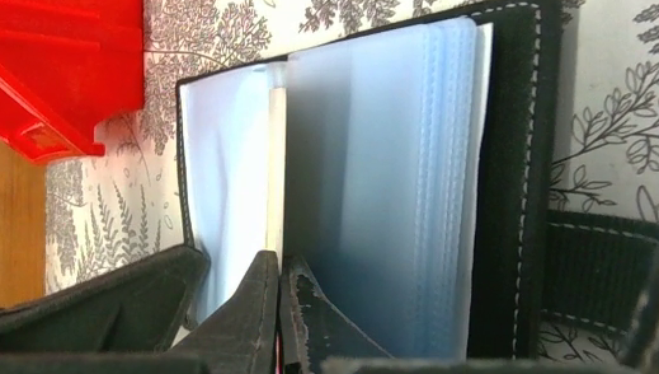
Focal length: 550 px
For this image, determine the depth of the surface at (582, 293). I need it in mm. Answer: 103
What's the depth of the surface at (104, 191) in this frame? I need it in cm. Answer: 31.8
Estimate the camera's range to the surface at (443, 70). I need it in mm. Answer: 113
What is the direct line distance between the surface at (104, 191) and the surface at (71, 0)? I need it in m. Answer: 0.118
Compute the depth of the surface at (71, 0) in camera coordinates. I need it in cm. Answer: 24.0
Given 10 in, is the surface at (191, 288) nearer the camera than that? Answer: yes
